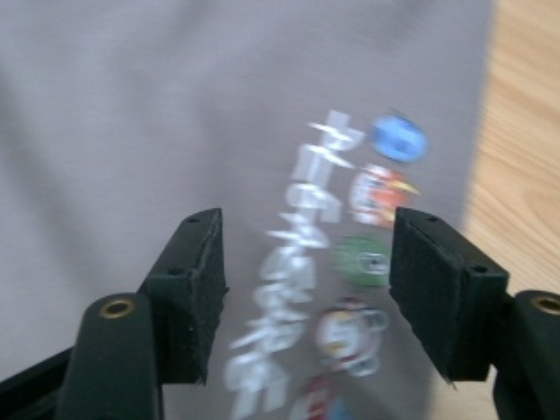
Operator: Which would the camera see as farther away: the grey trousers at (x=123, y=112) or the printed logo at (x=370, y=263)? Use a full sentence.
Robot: Comparing the grey trousers at (x=123, y=112) with the printed logo at (x=370, y=263), the object at greater depth is the grey trousers.
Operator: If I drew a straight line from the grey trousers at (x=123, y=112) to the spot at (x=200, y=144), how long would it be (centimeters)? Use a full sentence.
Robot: A straight line from the grey trousers at (x=123, y=112) to the spot at (x=200, y=144) would be 3.4 centimeters long.
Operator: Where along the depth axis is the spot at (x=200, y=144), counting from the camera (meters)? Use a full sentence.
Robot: The distance between the lens and the spot at (x=200, y=144) is 0.140 meters.
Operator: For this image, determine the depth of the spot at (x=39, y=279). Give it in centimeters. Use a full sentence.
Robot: The spot at (x=39, y=279) is at a depth of 11.8 centimeters.
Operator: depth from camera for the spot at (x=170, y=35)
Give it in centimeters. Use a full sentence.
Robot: The camera sees the spot at (x=170, y=35) at a depth of 16.2 centimeters.
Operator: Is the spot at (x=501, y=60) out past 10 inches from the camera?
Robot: No
